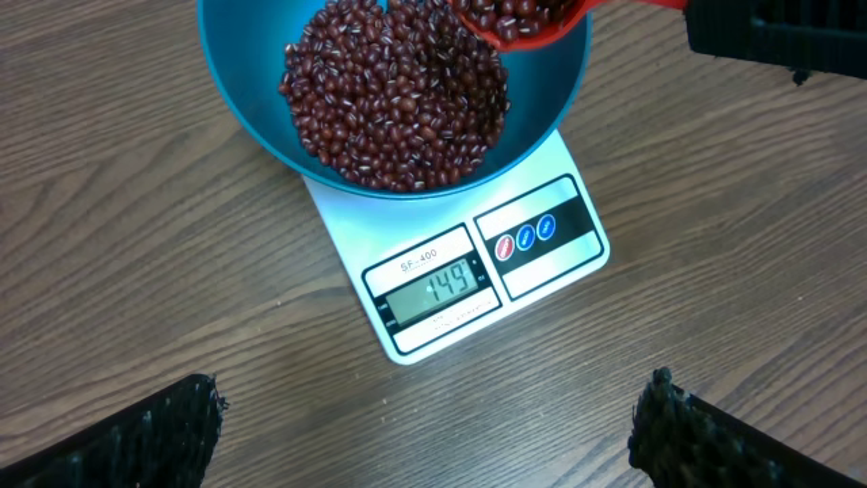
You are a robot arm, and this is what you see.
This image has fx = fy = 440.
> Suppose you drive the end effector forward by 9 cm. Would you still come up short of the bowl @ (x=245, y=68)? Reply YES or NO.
YES
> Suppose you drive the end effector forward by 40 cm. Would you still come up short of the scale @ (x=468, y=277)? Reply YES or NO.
NO
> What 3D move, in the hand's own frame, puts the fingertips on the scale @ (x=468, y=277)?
right by 20 mm, down by 60 mm, forward by 156 mm
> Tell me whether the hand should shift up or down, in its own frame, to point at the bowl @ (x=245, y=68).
up
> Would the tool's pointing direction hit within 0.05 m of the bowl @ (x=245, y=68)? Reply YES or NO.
NO
